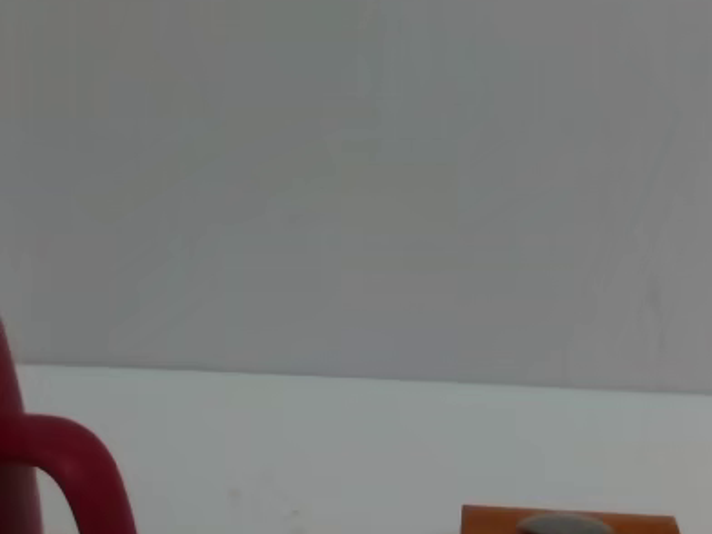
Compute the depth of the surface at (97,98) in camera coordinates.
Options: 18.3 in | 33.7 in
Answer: 18.3 in
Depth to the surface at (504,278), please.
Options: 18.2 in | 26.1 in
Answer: 18.2 in
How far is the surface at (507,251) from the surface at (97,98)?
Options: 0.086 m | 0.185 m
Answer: 0.185 m
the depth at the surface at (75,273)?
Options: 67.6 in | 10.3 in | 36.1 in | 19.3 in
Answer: 19.3 in
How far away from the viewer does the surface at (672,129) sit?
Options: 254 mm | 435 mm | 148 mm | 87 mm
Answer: 435 mm
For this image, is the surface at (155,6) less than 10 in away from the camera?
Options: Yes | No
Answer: No
